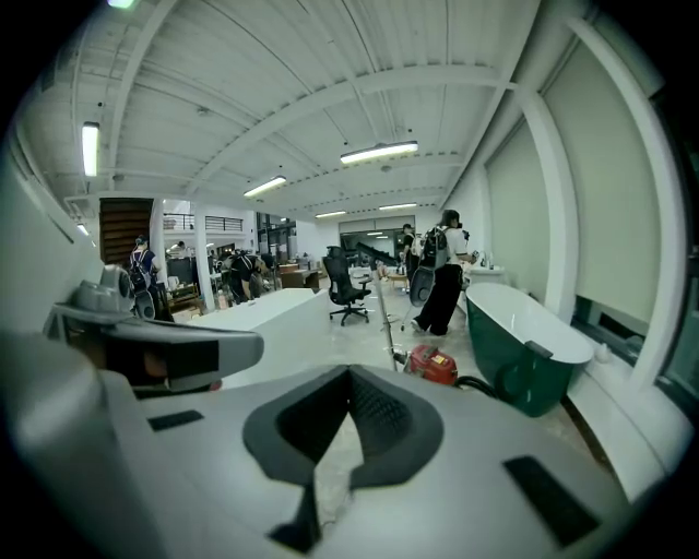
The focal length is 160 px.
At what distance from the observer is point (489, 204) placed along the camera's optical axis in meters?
2.160

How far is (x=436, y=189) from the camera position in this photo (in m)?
4.230

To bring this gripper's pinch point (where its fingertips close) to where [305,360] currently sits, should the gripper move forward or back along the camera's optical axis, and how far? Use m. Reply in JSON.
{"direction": "forward", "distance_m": 1.429}

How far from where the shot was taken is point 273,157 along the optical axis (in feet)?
7.855

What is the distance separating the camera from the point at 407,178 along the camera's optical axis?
12.188 ft

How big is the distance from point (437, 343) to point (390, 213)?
14.307 ft

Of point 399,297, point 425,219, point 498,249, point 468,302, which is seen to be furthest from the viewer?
point 425,219

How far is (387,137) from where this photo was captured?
2056 mm

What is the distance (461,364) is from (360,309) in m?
1.691

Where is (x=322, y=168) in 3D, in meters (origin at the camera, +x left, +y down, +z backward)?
(0.595, -2.395, -3.070)

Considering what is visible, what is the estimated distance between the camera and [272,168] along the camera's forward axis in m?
2.768

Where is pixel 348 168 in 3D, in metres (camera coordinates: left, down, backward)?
(0.041, -2.412, -3.117)

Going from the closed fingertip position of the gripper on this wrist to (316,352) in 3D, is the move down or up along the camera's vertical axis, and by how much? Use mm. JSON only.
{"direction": "down", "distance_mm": 715}

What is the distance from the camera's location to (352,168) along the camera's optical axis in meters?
3.095

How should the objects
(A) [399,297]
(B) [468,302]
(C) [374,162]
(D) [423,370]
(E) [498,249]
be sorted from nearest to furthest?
(D) [423,370] < (B) [468,302] < (E) [498,249] < (C) [374,162] < (A) [399,297]

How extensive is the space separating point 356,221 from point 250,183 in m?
3.218

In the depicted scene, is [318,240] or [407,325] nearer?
[407,325]

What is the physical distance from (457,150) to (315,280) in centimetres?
386.5

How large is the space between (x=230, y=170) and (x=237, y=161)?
1.347 ft

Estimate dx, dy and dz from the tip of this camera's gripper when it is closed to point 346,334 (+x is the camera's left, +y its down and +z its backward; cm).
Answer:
(4.6, 63.3, -196.6)

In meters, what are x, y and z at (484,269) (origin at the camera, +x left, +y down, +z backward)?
(-1.811, -0.170, -1.880)

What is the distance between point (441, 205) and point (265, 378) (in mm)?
5857

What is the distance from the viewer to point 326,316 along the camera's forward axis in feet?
6.985

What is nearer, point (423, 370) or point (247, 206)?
point (423, 370)

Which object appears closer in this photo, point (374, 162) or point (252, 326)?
point (252, 326)

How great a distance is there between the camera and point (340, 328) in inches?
89.65

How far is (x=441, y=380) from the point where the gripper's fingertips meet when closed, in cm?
91.8
